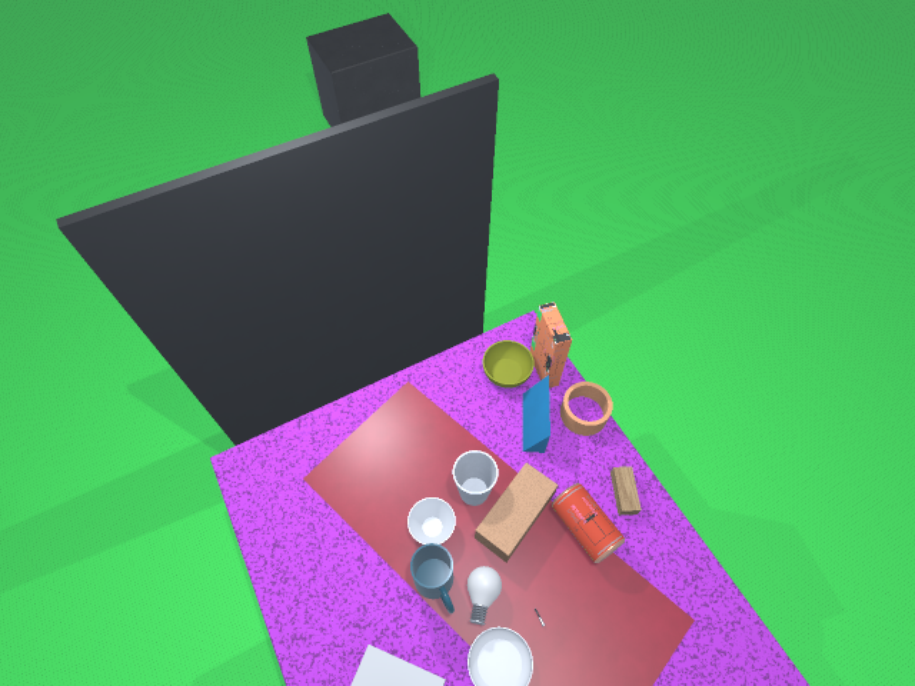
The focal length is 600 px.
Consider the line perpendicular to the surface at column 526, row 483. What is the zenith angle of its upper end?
0 degrees
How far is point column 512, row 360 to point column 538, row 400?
13 centimetres
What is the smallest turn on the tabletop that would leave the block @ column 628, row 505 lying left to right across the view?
87 degrees
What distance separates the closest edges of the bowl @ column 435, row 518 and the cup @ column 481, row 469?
3 centimetres
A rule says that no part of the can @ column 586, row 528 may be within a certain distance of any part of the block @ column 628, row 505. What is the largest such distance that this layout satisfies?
3 centimetres
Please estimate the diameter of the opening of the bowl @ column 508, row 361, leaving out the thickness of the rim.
10 centimetres
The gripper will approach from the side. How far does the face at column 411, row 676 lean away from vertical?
90 degrees
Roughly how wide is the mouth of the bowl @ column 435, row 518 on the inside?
8 centimetres
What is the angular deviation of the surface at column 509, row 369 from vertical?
90 degrees
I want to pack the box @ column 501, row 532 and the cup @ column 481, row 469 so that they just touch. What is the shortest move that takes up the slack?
2 centimetres
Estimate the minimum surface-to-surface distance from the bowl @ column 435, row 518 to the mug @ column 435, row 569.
1 centimetre
